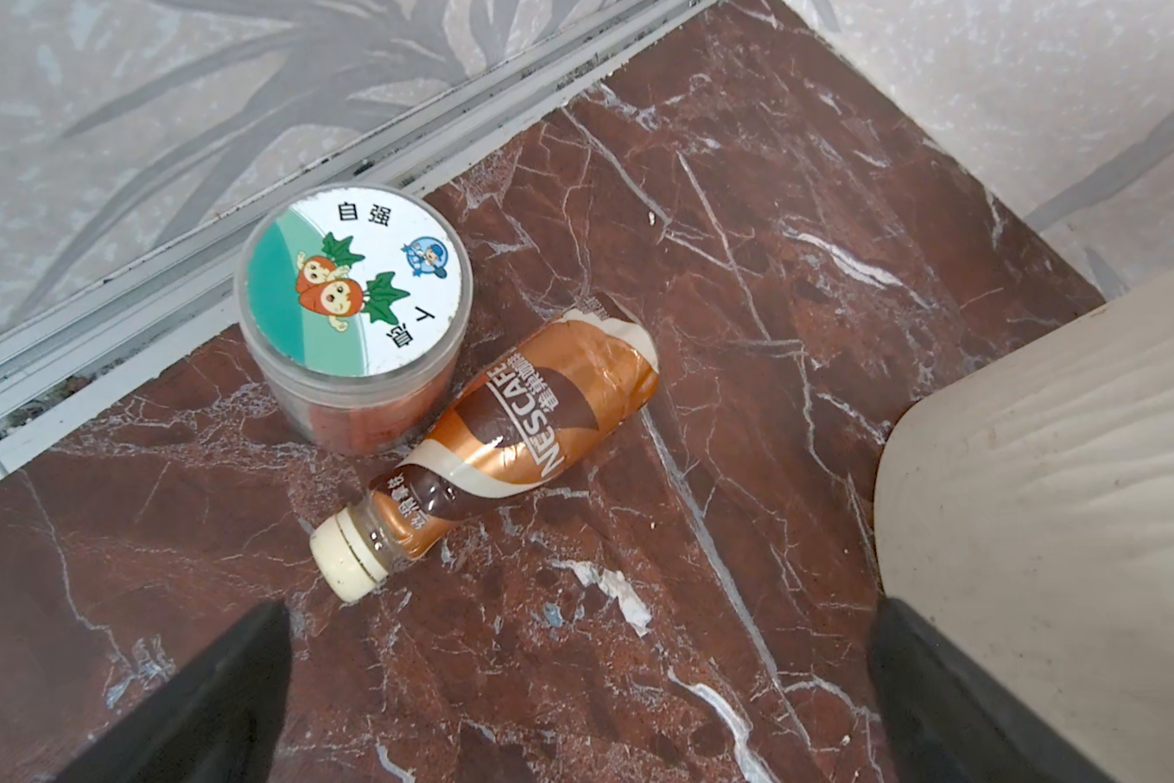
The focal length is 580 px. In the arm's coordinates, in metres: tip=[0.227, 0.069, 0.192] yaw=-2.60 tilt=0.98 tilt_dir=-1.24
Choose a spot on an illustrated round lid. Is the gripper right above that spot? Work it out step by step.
Illustrated round lid: at (352, 292)
Where the gripper would land: (441, 639)
Error right in the image ~ -0.052 m
Error up in the image ~ 0.106 m
Image right, in the arm's axes = (cos(yaw), sin(yaw)) = (cos(-2.60), sin(-2.60)) = (-0.857, -0.516)
Image up, in the arm's axes = (-sin(yaw), cos(yaw)) = (0.516, -0.857)
Move = error right * image right + error up * image up = -0.052 * (-0.857, -0.516) + 0.106 * (0.516, -0.857) = (0.099, -0.064) m
Goal = tip + move = (0.227, 0.069) + (0.099, -0.064) = (0.326, 0.005) m
Distance to move = sqrt(0.099**2 + (-0.064)**2) = 0.118 m
Lined up (within 0.02 m)? 0.118 >= 0.02, so no
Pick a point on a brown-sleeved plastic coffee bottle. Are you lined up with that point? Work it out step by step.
Brown-sleeved plastic coffee bottle: at (523, 419)
Where the gripper would land: (441, 639)
Error right in the image ~ 0.020 m
Error up in the image ~ 0.076 m
Image right, in the arm's axes = (cos(yaw), sin(yaw)) = (cos(-2.60), sin(-2.60)) = (-0.857, -0.516)
Image up, in the arm's axes = (-sin(yaw), cos(yaw)) = (0.516, -0.857)
Move = error right * image right + error up * image up = 0.020 * (-0.857, -0.516) + 0.076 * (0.516, -0.857) = (0.022, -0.075) m
Goal = tip + move = (0.227, 0.069) + (0.022, -0.075) = (0.249, -0.006) m
Distance to move = sqrt(0.022**2 + (-0.075)**2) = 0.078 m
Lined up (within 0.02 m)? 0.078 >= 0.02, so no
